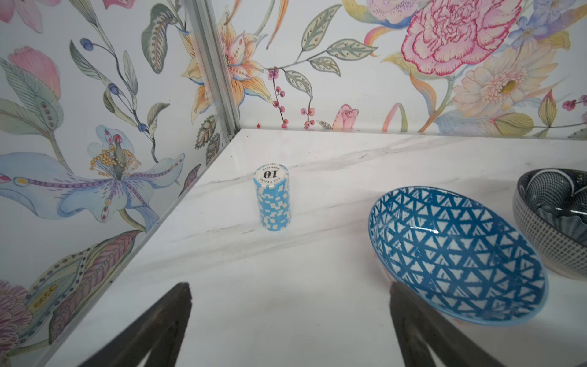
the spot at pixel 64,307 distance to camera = 23.8 cm
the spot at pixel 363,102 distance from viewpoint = 43.6 cm
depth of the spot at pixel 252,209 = 28.5 cm
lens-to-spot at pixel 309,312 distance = 18.5 cm
